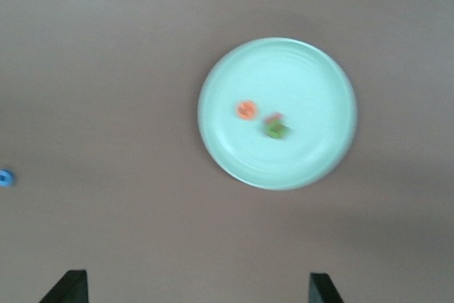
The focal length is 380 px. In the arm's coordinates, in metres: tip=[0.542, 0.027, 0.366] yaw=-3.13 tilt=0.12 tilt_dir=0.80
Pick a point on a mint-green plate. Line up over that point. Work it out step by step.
Mint-green plate: at (302, 162)
Spot straight below the gripper: (238, 134)
Error right in the picture ≈ 0.087 m
Error up in the picture ≈ -0.038 m
Picture right, in the arm's axes = (cos(yaw), sin(yaw)) = (cos(-3.13), sin(-3.13)) = (-1.000, -0.012)
Picture up, in the arm's axes = (-sin(yaw), cos(yaw)) = (0.012, -1.000)
Move = error right × picture right + error up × picture up = 0.087 × (-1.000, -0.012) + (-0.038) × (0.012, -1.000) = (-0.087, 0.037) m
Target = tip + move = (0.542, 0.027) + (-0.087, 0.037) = (0.455, 0.064) m
Length of the move = √((-0.087)² + 0.037²) = 0.095 m
Lined up before moving (within 0.02 m)? 0.095 ≥ 0.02, so no
